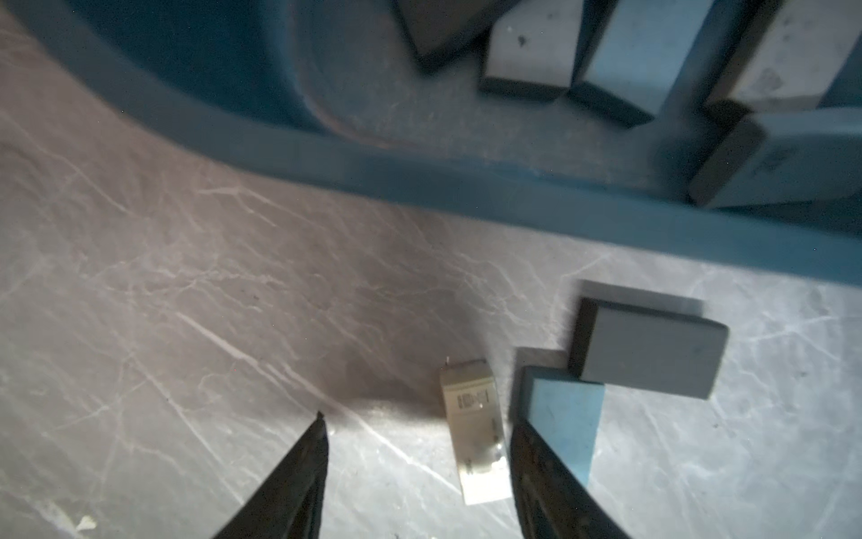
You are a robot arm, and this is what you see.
**Question:** Looking at the picture, what's the actual width of the pale eraser? [millimetres] Leave out the unit.
**Answer:** 18

**Question:** How far is the table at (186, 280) from me, looking through this camera? [millimetres] Leave out the unit.
**Answer:** 105

**Question:** Say the depth of the pale eraser. [millimetres] Leave out the unit.
**Answer:** 100

